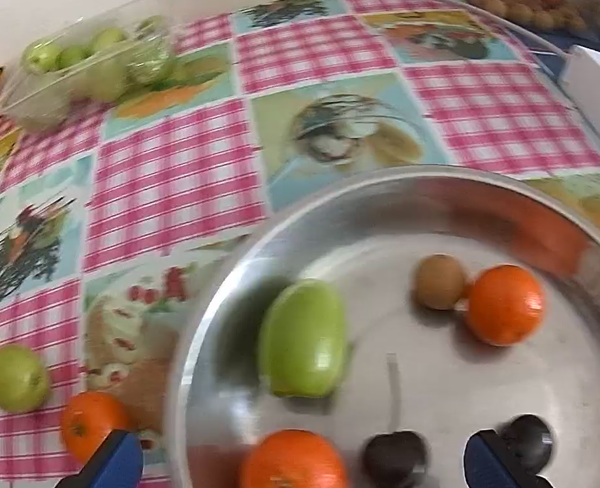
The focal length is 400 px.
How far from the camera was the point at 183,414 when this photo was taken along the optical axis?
0.469 ft

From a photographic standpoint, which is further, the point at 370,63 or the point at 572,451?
the point at 370,63

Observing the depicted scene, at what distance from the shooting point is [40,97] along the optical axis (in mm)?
287

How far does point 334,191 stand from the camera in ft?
0.62

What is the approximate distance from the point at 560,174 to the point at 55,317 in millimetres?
337

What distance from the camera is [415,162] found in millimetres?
239

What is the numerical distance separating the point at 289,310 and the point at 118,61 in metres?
0.27

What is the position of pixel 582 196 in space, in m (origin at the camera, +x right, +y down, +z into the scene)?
(0.180, -0.040, 0.212)

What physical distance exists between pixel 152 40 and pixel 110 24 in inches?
5.27

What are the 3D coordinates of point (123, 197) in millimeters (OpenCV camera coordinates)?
(-121, -36, 258)

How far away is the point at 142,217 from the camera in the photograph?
0.24 m

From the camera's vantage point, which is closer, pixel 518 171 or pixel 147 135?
pixel 518 171

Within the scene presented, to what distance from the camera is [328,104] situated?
0.908 ft

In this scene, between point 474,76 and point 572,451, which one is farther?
point 474,76

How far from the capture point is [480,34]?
0.32m

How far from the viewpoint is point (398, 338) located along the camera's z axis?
180 millimetres

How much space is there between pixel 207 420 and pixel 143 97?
29.0 centimetres

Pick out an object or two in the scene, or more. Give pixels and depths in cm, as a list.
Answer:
- large green fruit [303, 340]: 15.3 cm
